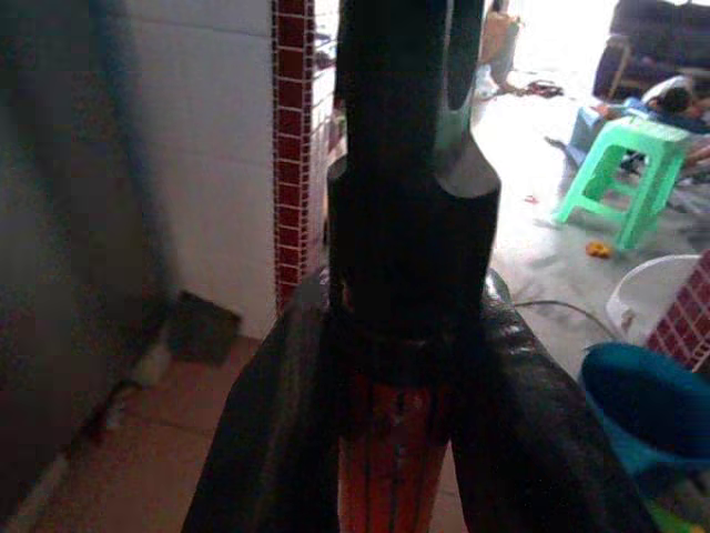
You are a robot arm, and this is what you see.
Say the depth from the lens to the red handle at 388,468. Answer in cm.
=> 8.4
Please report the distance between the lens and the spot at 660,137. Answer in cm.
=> 151.4
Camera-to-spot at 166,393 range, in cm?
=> 97.9
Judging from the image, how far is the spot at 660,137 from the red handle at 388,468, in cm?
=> 180.6
